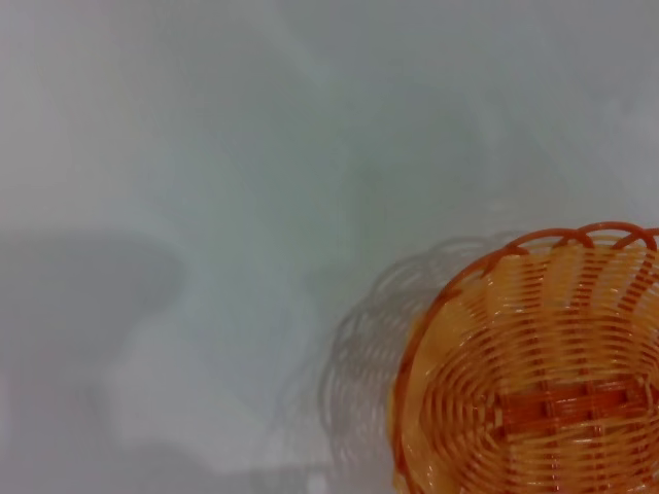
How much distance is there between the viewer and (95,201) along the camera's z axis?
245 mm

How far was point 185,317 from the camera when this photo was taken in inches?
9.63

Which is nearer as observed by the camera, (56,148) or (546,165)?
(56,148)

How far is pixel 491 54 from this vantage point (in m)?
0.315

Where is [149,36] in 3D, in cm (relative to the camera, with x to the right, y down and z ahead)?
(-7.3, -9.0, 26.7)

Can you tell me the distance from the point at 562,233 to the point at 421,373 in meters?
0.097

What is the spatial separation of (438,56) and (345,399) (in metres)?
0.170

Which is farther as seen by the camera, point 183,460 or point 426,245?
point 426,245

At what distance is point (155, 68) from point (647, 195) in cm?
24.5

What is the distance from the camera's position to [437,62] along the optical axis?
0.305 m

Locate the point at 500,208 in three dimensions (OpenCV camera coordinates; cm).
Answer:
(8.4, -1.9, 29.5)

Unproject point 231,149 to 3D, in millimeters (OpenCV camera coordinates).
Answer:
(-39, -42, 266)

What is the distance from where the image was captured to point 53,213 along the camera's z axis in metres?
0.240

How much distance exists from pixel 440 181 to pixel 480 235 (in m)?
0.031

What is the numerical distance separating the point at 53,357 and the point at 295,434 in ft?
0.309

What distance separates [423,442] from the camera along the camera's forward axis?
0.251m

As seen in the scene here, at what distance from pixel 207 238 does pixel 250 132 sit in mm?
51

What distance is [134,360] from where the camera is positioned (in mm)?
236

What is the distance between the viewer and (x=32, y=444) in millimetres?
221

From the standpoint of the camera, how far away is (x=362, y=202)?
277mm
